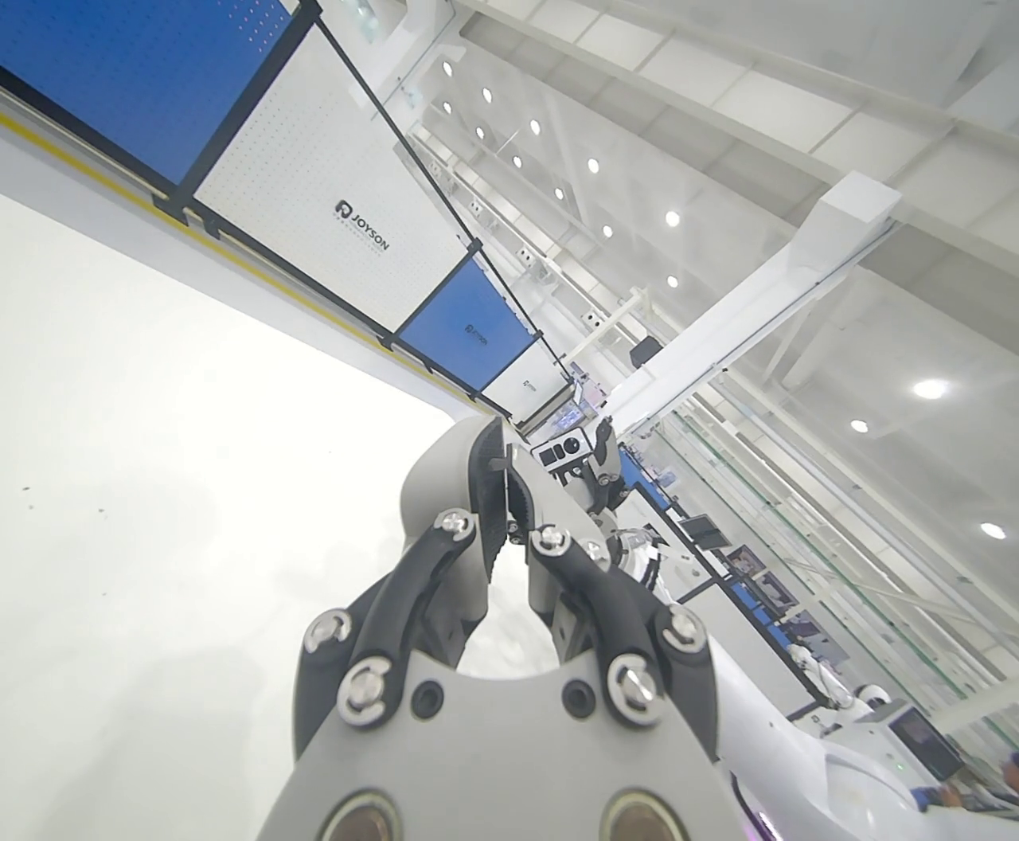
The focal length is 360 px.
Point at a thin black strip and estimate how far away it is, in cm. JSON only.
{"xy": [475, 244], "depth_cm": 232.8}
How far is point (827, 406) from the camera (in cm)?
418.9
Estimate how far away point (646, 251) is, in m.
5.051
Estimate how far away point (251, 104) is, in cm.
133.6
